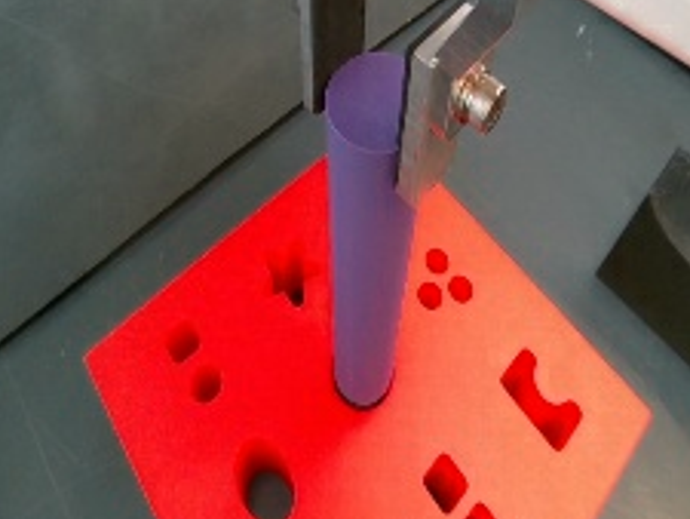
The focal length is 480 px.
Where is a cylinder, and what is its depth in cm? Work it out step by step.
Pixel: (372, 225)
Edge pixels: (333, 231), (413, 228)
Size in pixels = √((413 − 333)² + (231 − 228)²) = 80 px
True size ≈ 2.8 cm
Distance = focal length × true size ÷ size in pixels = 480 × 2.8 ÷ 80 = 16.8 cm
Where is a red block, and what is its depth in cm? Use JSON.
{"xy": [501, 434], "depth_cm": 25.9}
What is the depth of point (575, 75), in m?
0.47
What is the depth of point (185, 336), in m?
0.29
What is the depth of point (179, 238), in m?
0.37
